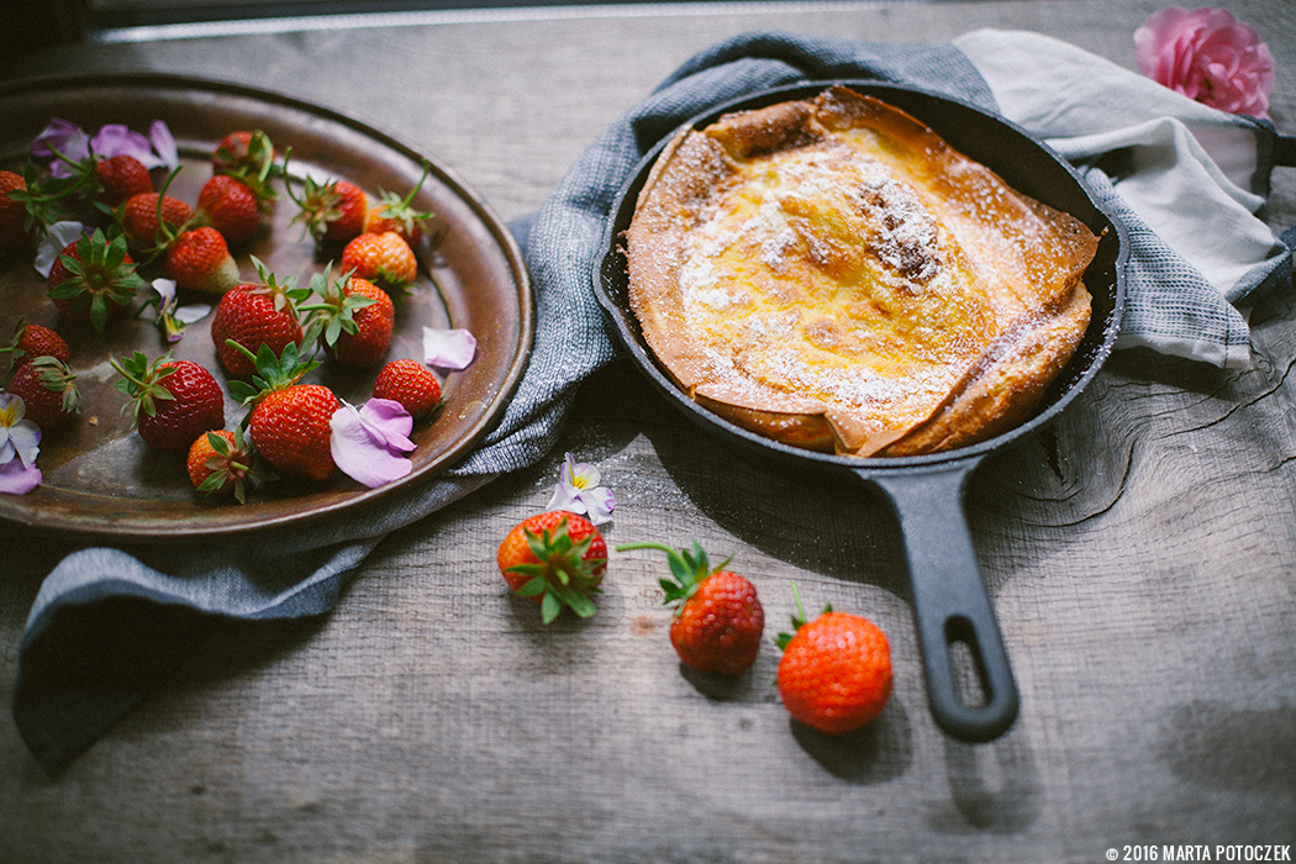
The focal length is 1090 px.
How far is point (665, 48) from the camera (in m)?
0.748
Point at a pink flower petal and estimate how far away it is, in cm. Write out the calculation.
Pixel: (370, 443)
Edges: (340, 409), (400, 477)
Span in pixels = sqrt((400 - 340)**2 + (477 - 409)**2) = 91 px
Actual span ~ 4.1 cm
Depth = focal length * actual span / span in pixels = 1090 * 4.1 / 91 = 49.1 cm
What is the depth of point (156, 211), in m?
0.550
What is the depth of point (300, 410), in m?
0.469
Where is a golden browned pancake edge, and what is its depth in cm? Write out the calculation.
Pixel: (852, 282)
Edges: (630, 227), (1081, 336)
Span in pixels = sqrt((1081 - 630)**2 + (336 - 227)**2) = 464 px
Actual span ~ 22.1 cm
Depth = focal length * actual span / span in pixels = 1090 * 22.1 / 464 = 51.9 cm
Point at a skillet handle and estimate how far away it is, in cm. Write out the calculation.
Pixel: (952, 600)
Edges: (921, 473), (985, 739)
Span in pixels = sqrt((985 - 921)**2 + (739 - 473)**2) = 274 px
Actual span ~ 10.5 cm
Depth = focal length * actual span / span in pixels = 1090 * 10.5 / 274 = 41.8 cm
